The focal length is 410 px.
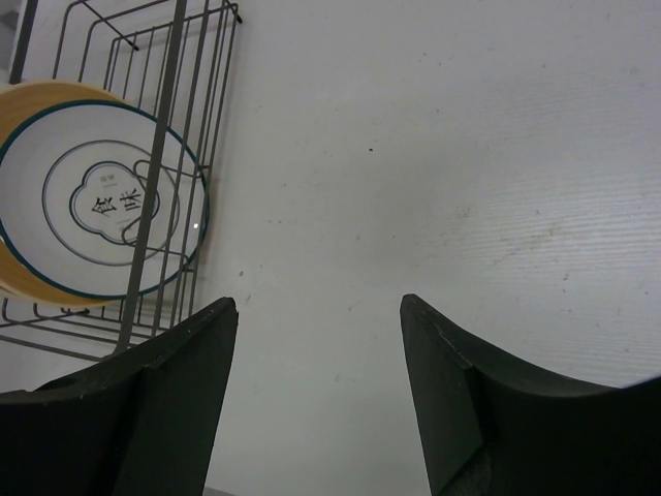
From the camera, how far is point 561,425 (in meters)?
0.047

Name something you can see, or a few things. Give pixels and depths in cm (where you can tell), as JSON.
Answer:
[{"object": "white plate", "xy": [104, 197], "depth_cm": 37.1}, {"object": "rack", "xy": [165, 124]}]

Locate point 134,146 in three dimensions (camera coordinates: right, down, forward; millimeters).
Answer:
(-188, -100, 386)

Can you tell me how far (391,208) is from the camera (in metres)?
0.353

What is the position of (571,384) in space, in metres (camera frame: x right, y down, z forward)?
(0.041, 0.023, 0.069)

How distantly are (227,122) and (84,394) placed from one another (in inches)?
16.78

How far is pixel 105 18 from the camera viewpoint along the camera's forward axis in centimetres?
58.0

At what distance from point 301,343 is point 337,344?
0.117ft

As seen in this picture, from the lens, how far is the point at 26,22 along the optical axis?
1.551 ft

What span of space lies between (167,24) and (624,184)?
21.19 inches

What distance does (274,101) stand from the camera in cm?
42.8

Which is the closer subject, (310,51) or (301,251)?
(301,251)

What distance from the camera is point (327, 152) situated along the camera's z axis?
39.0cm

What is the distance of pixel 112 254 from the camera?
37.3cm

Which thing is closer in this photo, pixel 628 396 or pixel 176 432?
pixel 628 396

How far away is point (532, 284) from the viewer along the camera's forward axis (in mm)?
298

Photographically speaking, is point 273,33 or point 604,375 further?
point 273,33

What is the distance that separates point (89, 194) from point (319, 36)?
0.890ft
